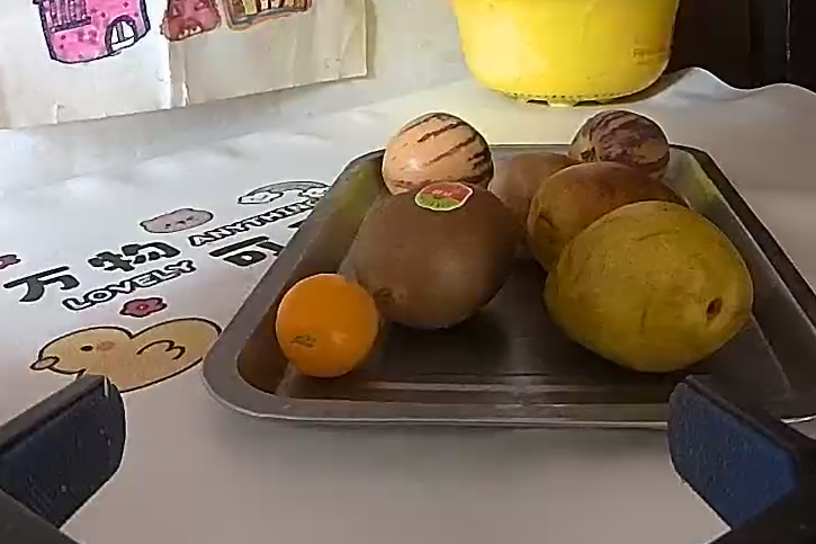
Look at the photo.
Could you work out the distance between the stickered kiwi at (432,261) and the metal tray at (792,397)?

It's about 12.6 cm.

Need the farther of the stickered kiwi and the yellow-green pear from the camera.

The stickered kiwi, it's more distant.

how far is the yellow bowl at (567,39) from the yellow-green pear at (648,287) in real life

It's about 39.3 cm.

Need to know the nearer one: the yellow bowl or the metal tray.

The metal tray is closer.

